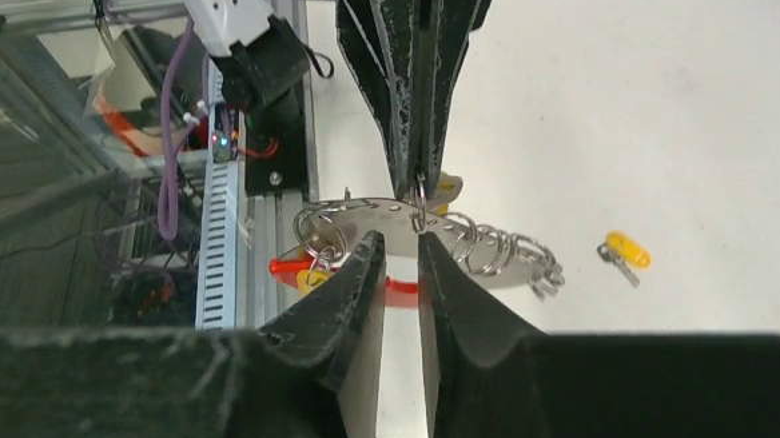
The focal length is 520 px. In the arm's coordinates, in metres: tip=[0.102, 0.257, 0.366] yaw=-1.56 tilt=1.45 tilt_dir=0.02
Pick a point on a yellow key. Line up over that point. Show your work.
Yellow key: at (637, 257)
Going straight down, the gripper lands at: (412, 419)
Offset right in the image: about 0.228 m
Offset up in the image: about 0.152 m
Image right, in the arm's axes = (cos(yaw), sin(yaw)) = (cos(-1.56), sin(-1.56)) = (0.011, -1.000)
Image up, in the arm's axes = (-sin(yaw), cos(yaw)) = (1.000, 0.011)
Move = offset right * image right + offset up * image up = 0.228 * (0.011, -1.000) + 0.152 * (1.000, 0.011) = (0.155, -0.226) m
New position = tip + move = (0.102, 0.257) + (0.155, -0.226) = (0.257, 0.031) m
Distance to move = sqrt(0.155^2 + (-0.226)^2) = 0.274 m
Already lined up (within 0.02 m)? 0.274 >= 0.02, so no
